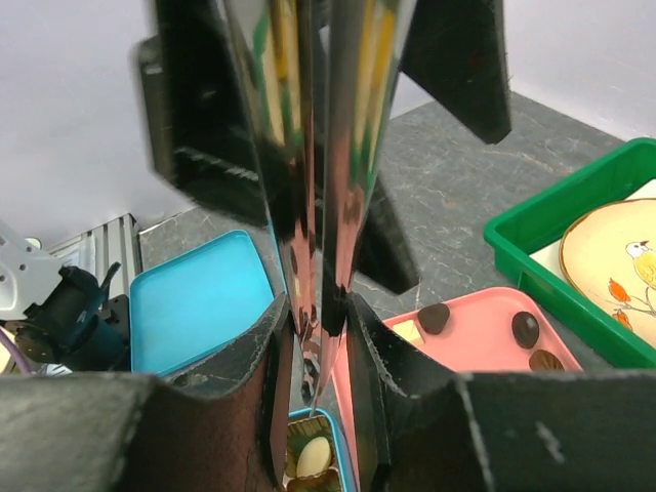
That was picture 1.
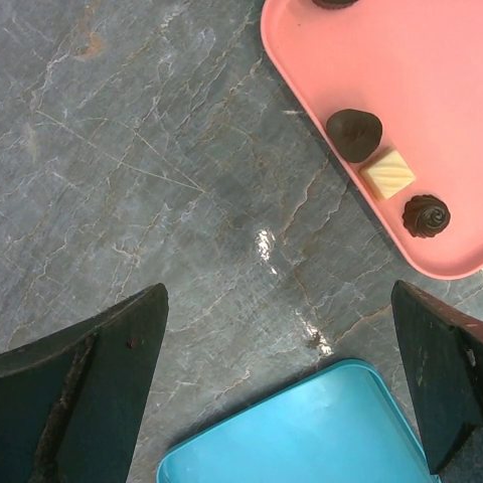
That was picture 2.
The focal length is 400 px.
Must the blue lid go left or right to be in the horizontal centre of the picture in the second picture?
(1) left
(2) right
(1) left
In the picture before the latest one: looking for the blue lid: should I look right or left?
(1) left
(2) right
(1) left
